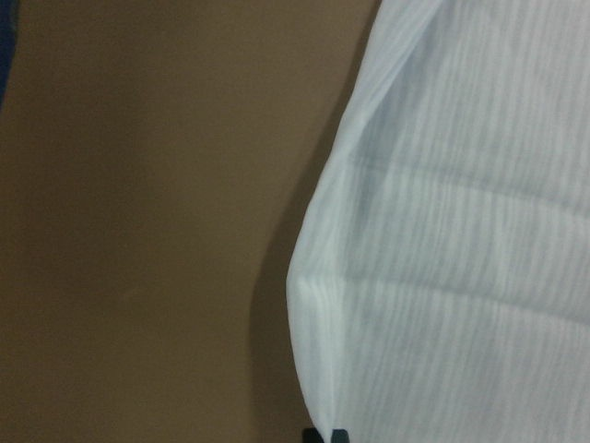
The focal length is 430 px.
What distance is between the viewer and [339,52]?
173 millimetres

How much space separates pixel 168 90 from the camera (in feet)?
0.56

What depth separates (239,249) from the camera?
172 mm

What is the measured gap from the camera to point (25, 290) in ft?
0.55

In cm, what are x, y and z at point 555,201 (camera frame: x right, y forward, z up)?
(10.7, 17.6, 0.9)

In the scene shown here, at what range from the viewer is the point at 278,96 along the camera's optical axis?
0.564ft

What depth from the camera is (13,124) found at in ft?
0.55

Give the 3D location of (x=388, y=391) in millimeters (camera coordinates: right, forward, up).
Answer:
(37, 173, -67)

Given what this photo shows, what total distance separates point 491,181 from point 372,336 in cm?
7.9

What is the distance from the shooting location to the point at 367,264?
0.17 metres

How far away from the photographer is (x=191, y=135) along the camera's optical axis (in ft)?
0.56

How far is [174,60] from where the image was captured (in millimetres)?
170

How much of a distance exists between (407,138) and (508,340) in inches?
3.62

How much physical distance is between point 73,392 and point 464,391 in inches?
6.17

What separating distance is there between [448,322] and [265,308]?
7.4 centimetres

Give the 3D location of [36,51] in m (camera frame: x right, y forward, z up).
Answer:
(-0.101, 0.167, 0.068)

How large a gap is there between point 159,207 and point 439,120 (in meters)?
0.12

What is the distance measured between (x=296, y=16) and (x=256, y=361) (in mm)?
139
